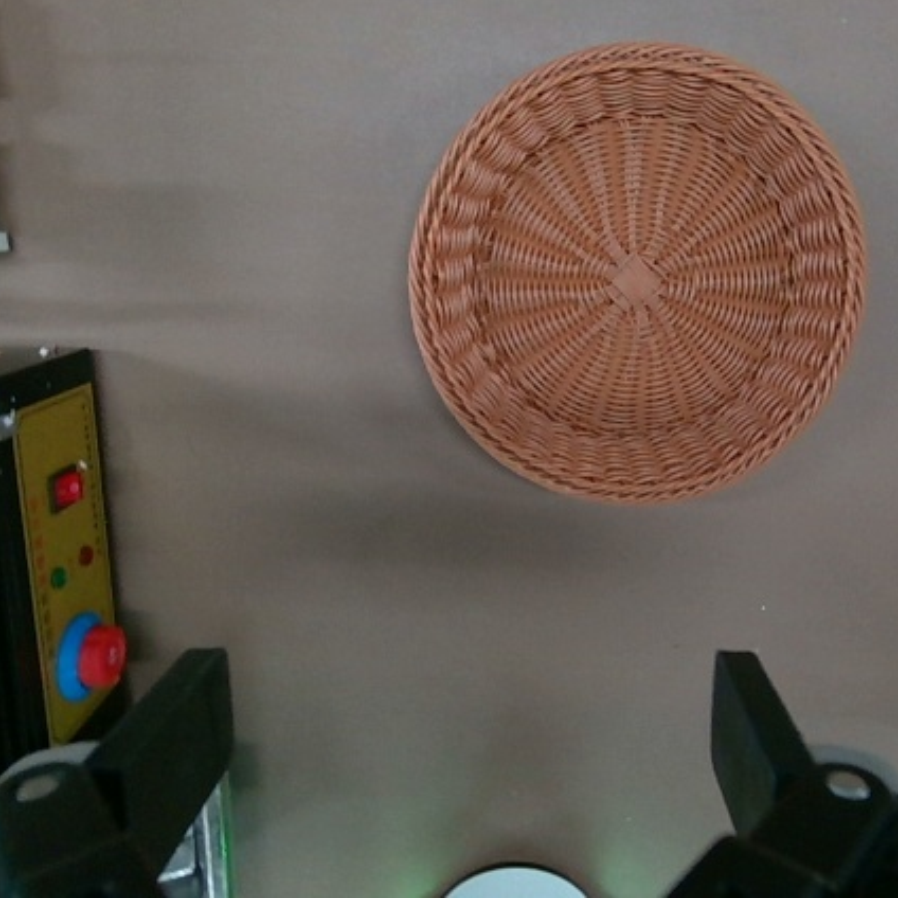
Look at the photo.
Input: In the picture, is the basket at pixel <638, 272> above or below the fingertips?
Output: In the picture, the basket at pixel <638, 272> is above the fingertips.
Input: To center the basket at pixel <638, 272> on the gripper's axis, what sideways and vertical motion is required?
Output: To center the basket at pixel <638, 272> on the tool axis, the gripper moves 83 millimetres right and 72 millimetres up.
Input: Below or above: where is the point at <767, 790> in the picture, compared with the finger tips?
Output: The point at <767, 790> appears below the finger tips in the picture.
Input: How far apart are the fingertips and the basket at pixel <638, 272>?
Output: The gap from the gripper tips to the basket at pixel <638, 272> is around 435 millimetres.
